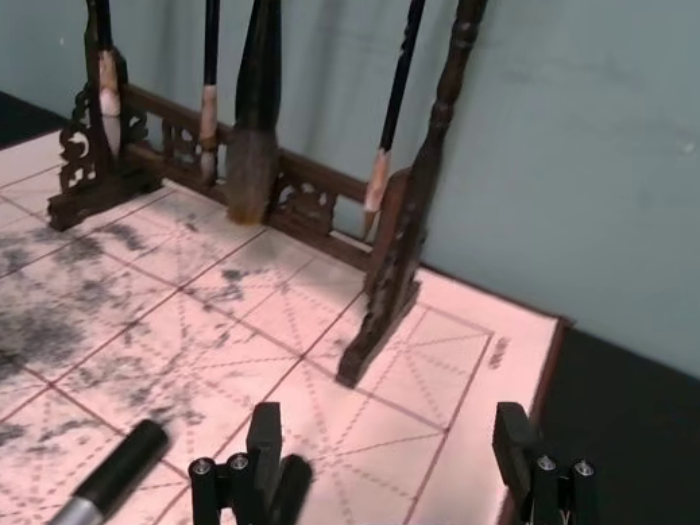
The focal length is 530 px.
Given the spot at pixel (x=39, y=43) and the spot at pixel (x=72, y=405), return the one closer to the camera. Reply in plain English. The spot at pixel (x=72, y=405) is the nearer one.
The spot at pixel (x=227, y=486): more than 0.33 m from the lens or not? no
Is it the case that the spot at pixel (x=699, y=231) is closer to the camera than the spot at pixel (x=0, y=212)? yes
